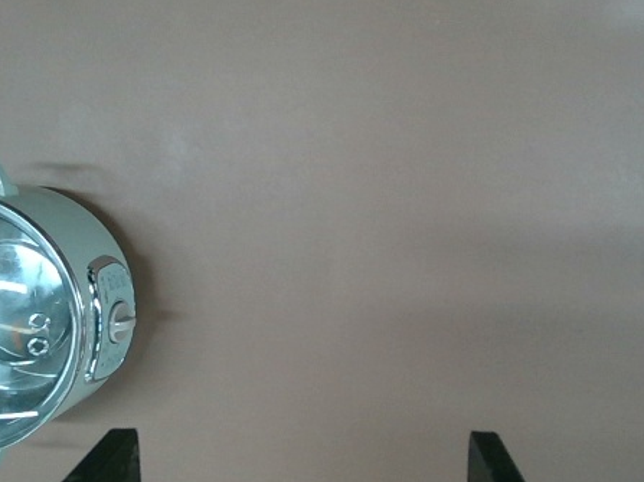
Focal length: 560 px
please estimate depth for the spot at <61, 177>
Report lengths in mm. 622 mm
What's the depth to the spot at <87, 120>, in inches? 24.3 in
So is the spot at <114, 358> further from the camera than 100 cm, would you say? nope
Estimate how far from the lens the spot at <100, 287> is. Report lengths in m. 0.525 m
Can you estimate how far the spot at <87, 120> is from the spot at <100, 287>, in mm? 203 mm
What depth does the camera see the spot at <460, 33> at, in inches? 23.4 in
